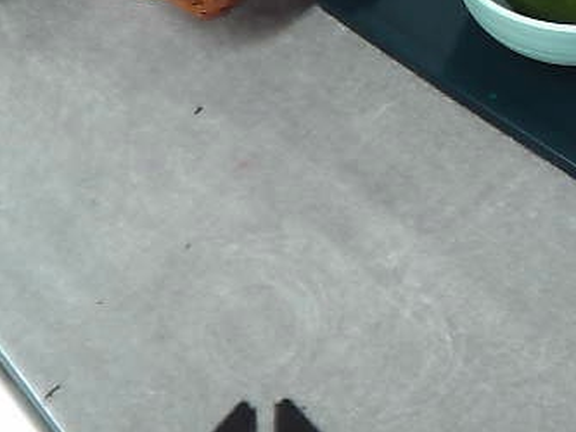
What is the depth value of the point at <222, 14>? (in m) 0.432 meters
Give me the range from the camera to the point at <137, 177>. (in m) 0.398 meters
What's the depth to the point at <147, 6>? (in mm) 448 millimeters
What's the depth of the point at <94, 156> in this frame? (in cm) 41.0 centimeters
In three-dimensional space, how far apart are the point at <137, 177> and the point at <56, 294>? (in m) 0.072 meters
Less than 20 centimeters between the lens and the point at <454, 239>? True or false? false
